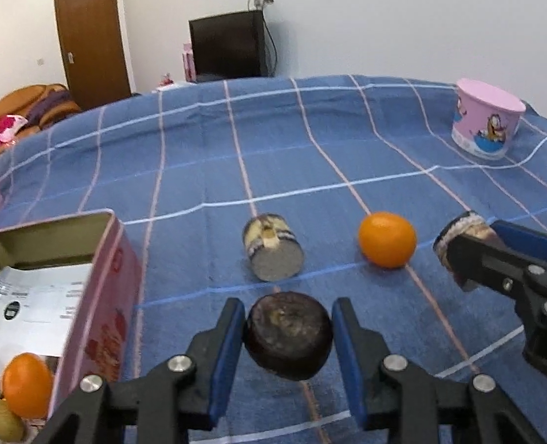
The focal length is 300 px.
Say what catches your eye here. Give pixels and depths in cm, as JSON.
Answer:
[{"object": "dark round fruit", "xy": [289, 342], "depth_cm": 10.4}, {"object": "open tin", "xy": [109, 268], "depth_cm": 15.1}]

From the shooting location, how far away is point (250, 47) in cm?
141.4

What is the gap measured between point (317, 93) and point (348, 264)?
0.848ft

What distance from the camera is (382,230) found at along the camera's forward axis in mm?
178

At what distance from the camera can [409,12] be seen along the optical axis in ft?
2.739

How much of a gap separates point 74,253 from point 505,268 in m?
0.268

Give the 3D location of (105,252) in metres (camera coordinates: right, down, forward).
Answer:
(-0.096, 0.017, 0.152)

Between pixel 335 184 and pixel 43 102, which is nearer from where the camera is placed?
pixel 335 184

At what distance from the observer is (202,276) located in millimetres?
191

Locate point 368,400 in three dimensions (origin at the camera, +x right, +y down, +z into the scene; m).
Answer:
(0.024, 0.047, 0.066)

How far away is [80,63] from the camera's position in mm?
2987

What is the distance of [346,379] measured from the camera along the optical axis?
8.1 cm

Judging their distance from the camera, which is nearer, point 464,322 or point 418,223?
point 464,322

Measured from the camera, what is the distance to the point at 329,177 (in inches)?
10.98

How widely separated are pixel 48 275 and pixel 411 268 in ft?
0.905

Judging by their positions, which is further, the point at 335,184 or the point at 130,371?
the point at 335,184

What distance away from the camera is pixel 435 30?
0.801 metres

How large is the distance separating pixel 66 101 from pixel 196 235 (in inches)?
135.34
